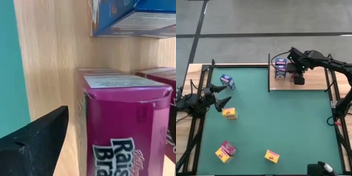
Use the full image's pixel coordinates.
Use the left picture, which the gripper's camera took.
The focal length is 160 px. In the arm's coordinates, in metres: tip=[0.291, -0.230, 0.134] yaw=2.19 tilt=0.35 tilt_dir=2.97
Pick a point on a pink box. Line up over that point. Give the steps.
Pink box: at (124, 122)
Going straight down, the gripper lands at: (121, 115)
Gap right in the picture ≈ -0.011 m
Gap up in the picture ≈ 0.008 m (measured in the arm's xy plane; from this camera angle, the point appears below the landing spot)
Picture right, in the arm's axes = (cos(yaw), sin(yaw)) = (cos(2.19), sin(2.19)) = (-0.580, 0.814)
Picture up, in the arm's axes = (-sin(yaw), cos(yaw)) = (-0.814, -0.580)
Move = gap right × picture right + gap up × picture up = -0.011 × (-0.580, 0.814) + 0.008 × (-0.814, -0.580) = (0.000, -0.014) m
Goal = tip + move = (0.291, -0.230) + (0.000, -0.014) = (0.291, -0.244) m
Distance to move = √(0.000² + (-0.014)²) = 0.014 m
Lined up before moving (within 0.02 m)? 0.014 < 0.02, so yes
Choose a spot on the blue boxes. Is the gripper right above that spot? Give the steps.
Blue boxes: at (165, 17)
Going straight down, the gripper lands at: (121, 115)
Gap right in the picture ≈ 0.015 m
Gap up in the picture ≈ 0.058 m
Picture right, in the arm's axes = (cos(yaw), sin(yaw)) = (cos(2.19), sin(2.19)) = (-0.580, 0.814)
Picture up, in the arm's axes = (-sin(yaw), cos(yaw)) = (-0.814, -0.580)
Move = gap right × picture right + gap up × picture up = 0.015 × (-0.580, 0.814) + 0.058 × (-0.814, -0.580) = (-0.056, -0.021) m
Goal = tip + move = (0.291, -0.230) + (-0.056, -0.021) = (0.235, -0.251) m
Distance to move = √((-0.056)² + (-0.021)²) = 0.060 m
Lined up (within 0.02 m)? 0.060 ≥ 0.02, so no
